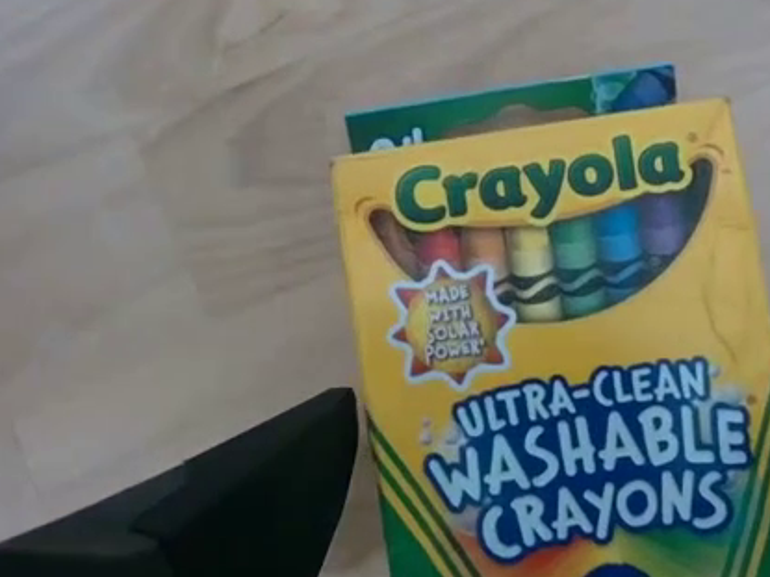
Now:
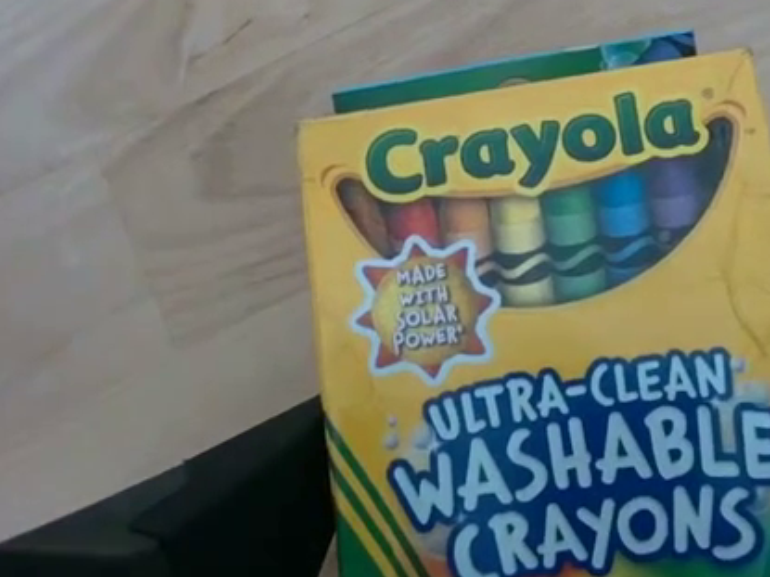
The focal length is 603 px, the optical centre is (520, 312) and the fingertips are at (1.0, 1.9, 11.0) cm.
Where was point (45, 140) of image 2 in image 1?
[86, 116]
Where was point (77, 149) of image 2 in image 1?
[114, 126]
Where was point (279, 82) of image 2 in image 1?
[311, 78]
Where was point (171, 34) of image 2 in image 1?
[206, 21]
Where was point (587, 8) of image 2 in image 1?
[597, 30]
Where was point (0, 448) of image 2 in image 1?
[48, 401]
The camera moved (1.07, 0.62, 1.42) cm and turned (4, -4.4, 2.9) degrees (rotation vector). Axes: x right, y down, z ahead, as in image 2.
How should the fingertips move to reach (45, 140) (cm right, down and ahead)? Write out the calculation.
Match in image 1: (86, 116)
Lens distortion: small
Corrected for the turn = (86, 116) rotated by (-4, 4.4, -2.9) degrees = (152, 189)
Shift in x = 152 - 45 = 107 px
Pixels from centre = 152 - 520 = -368 px
Depth = (focal length · move right - pixels from centre · move ahead) / shift = (603 · 1.07 - (-368) · 1.42) / 107 = (645.21 - (-522.56)) / 107 = 1167.77 / 107 = 10.9 cm
Right of the camera = (x - centre x) · depth / focal length = (45 - 520) · 10.9 / 603 = -8.6 cm
Down from the camera = (y - centre y) · depth / focal length = (140 - 312) · 10.9 / 603 = -3.1 cm
From the fingertips = (right, down, depth) - fingertips = (-8.6, -3.1, 10.9) - (1.0, 1.9, 11.0) = (-9.6, -5.0, -0.1) cm
Between the fingers? no
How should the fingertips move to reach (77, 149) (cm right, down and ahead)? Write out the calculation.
Match in image 1: (114, 126)
Lens distortion: small
Corrected for the turn = (114, 126) rotated by (-4, 4.4, -2.9) degrees = (177, 197)
Shift in x = 177 - 77 = 100 px
Pixels from centre = 177 - 520 = -343 px
Depth = (focal length · move right - pixels from centre · move ahead) / shift = (603 · 1.07 - (-343) · 1.42) / 100 = (645.21 - (-487.06)) / 100 = 1132.27 / 100 = 11.3 cm
Right of the camera = (x - centre x) · depth / focal length = (77 - 520) · 11.3 / 603 = -8.3 cm
Down from the camera = (y - centre y) · depth / focal length = (149 - 312) · 11.3 / 603 = -3.1 cm
From the fingertips = (right, down, depth) - fingertips = (-8.3, -3.1, 11.3) - (1.0, 1.9, 11.0) = (-9.3, -5.0, 0.3) cm
Between the fingers? no
